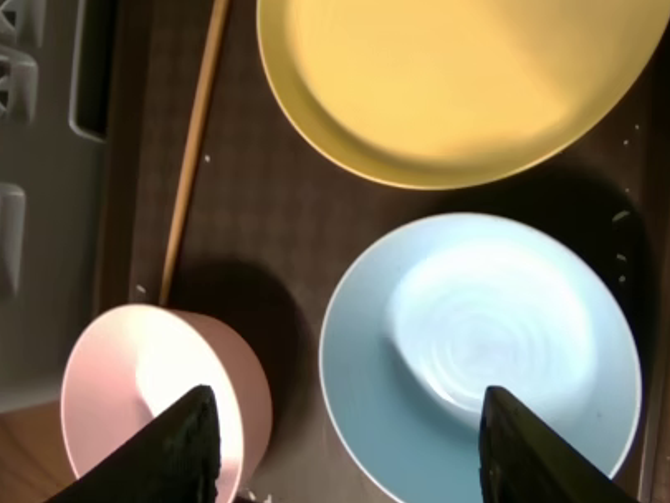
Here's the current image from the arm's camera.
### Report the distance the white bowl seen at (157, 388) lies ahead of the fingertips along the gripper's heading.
Estimated 7 inches.

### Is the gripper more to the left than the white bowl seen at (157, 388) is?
no

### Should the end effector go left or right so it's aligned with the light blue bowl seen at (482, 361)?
Right, judging by the image.

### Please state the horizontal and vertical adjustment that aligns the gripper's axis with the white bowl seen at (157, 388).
To center the white bowl seen at (157, 388) on the tool axis, the gripper moves 4 inches left and 6 inches down.

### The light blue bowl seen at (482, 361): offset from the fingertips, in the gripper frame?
Shift 2 inches right, 3 inches down and 5 inches forward.

